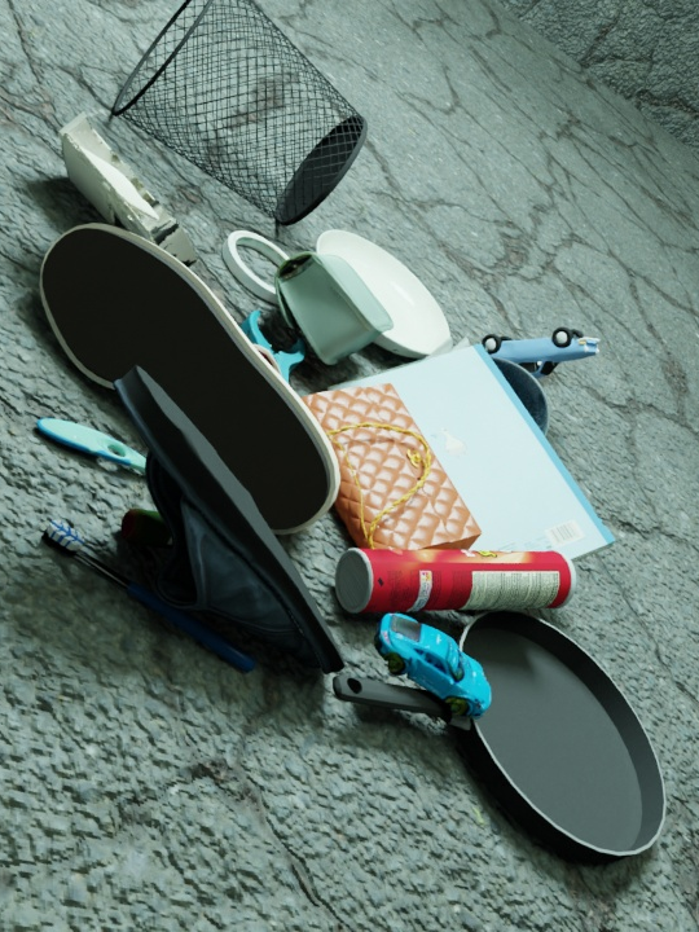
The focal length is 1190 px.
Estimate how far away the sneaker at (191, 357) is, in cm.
94.5
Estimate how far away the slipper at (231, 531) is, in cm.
79.5
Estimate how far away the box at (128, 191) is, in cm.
100.7
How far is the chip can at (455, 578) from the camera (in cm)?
97.7
